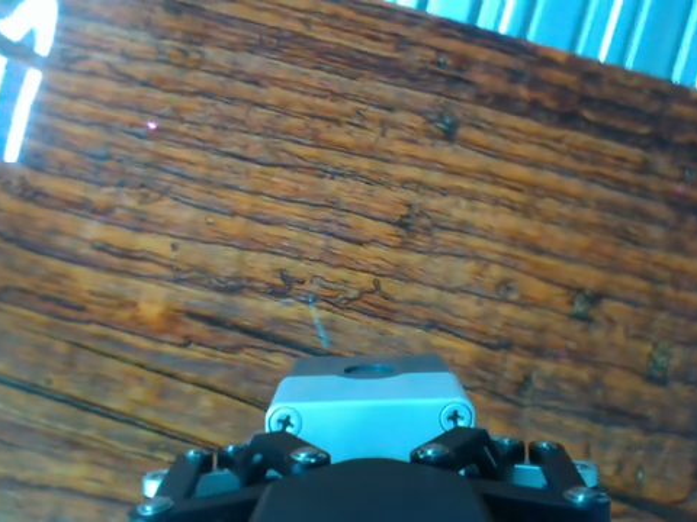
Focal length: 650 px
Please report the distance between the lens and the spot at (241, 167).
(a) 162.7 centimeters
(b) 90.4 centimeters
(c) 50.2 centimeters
(c) 50.2 centimeters
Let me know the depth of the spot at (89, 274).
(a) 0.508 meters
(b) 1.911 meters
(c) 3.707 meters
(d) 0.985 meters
(a) 0.508 meters
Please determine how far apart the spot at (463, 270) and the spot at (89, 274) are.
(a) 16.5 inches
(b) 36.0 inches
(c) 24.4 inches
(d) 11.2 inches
(d) 11.2 inches
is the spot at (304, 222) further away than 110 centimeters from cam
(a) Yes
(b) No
(b) No
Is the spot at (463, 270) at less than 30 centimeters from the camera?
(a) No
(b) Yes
(a) No
